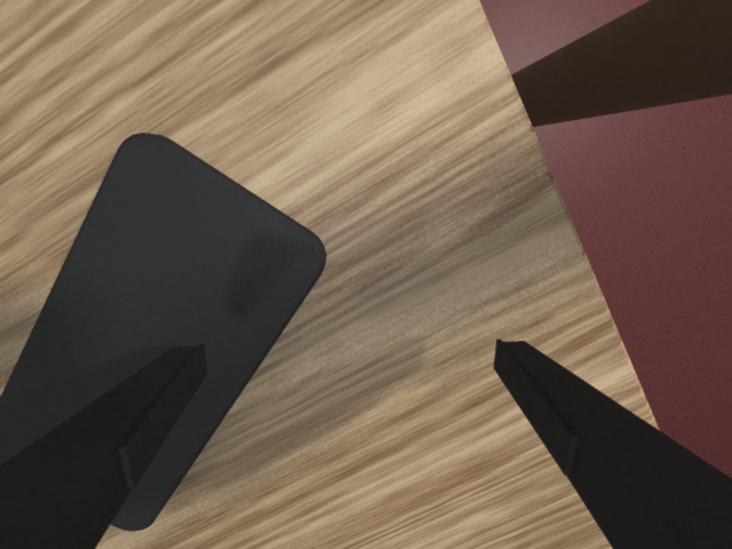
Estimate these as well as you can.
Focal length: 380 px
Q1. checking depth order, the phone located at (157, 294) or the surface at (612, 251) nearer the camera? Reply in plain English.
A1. That would be the phone located at (157, 294).

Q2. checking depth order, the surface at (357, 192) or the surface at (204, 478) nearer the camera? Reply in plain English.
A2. That would be the surface at (357, 192).

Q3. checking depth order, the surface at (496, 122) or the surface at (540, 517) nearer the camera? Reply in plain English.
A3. That would be the surface at (496, 122).

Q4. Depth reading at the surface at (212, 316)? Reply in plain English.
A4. About 138 mm from the camera.

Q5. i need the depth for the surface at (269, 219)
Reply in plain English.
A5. Roughly 128 mm from the viewpoint.

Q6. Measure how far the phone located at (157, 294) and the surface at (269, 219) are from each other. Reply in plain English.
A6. The distance is about 49 mm.

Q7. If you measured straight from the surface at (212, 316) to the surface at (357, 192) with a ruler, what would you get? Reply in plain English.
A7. About 68 mm, straight-line.

